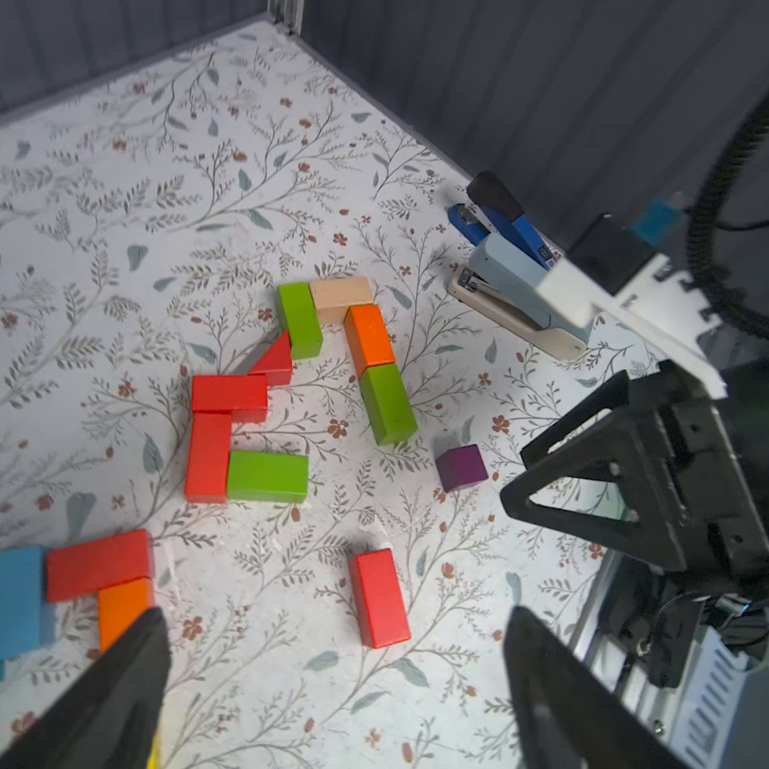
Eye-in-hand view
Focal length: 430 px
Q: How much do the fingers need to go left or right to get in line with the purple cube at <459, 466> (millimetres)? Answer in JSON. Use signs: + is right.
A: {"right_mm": 106}
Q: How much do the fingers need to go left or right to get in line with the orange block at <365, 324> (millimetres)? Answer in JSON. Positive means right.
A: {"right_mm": 30}
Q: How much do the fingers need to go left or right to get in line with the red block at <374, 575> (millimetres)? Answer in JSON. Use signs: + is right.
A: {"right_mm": 30}
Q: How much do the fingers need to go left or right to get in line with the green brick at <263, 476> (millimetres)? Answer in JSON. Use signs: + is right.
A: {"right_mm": -52}
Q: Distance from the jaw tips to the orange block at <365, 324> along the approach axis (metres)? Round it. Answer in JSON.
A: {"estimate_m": 0.32}
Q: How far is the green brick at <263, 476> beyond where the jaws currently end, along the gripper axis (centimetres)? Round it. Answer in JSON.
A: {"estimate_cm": 20}
